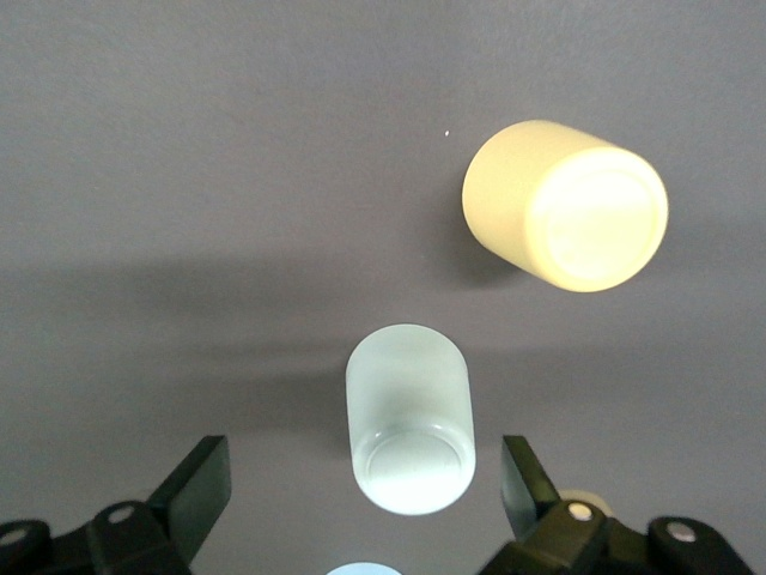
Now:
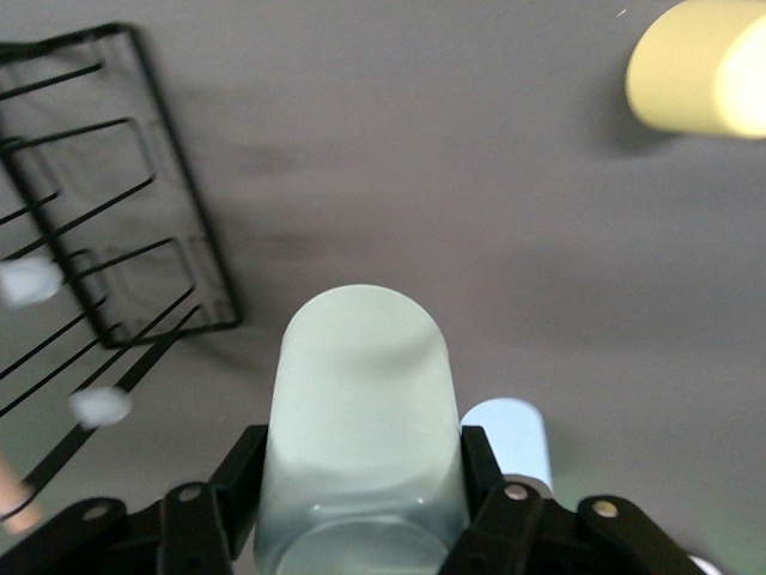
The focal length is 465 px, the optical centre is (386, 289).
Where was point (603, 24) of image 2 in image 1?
[429, 143]
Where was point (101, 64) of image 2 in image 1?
out of view
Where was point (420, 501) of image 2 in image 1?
moved
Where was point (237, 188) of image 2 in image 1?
out of view
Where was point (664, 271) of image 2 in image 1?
[532, 411]
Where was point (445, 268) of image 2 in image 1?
[275, 409]
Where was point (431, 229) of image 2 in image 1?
[253, 364]
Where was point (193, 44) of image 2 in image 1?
out of view
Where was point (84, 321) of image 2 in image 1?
out of view
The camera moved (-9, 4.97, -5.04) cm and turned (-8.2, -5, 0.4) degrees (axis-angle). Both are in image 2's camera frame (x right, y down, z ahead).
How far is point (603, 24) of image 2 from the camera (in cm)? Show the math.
In image 1: (429, 143)
Lens distortion: small
Corrected for the turn = (429, 143) rotated by (8.2, 5, -0.4) degrees = (473, 63)
Disparity in x = 473 - 603 = -130 px
Pixels from centre = 473 - 386 = 87 px
Depth = (focal length × move right - pixels from centre × move ahead) / disparity = (465 × (-9) - 87 × (-5.04)) / (-130) = (-4185 - (-438.48)) / (-130) = -3746.52 / (-130) = 28.8 cm
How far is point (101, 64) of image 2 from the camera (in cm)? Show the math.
In image 1: out of view, so can't triangulate
Depth by eye ≈ 30.4 cm
